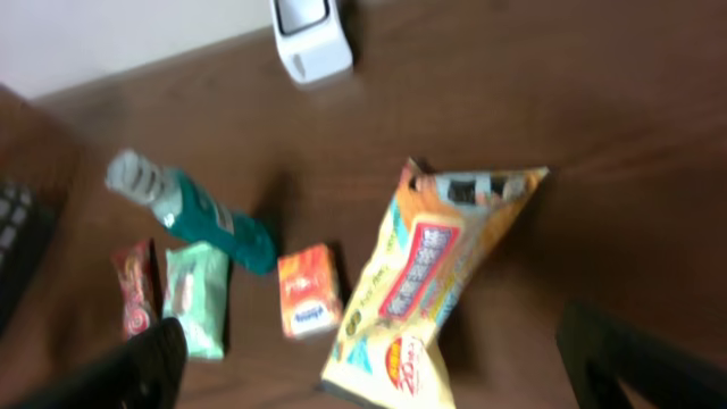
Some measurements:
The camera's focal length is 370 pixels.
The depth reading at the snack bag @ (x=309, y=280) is 33.1 centimetres.
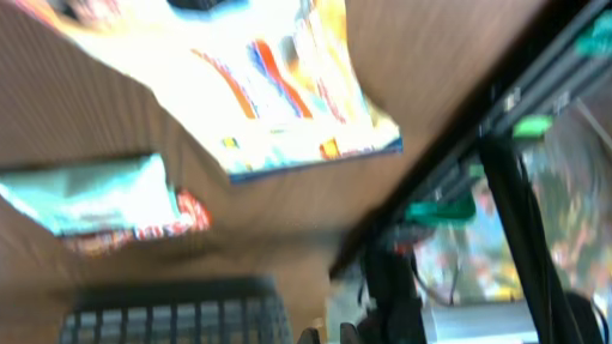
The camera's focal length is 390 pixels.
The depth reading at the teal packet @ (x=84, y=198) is 29.1 centimetres.
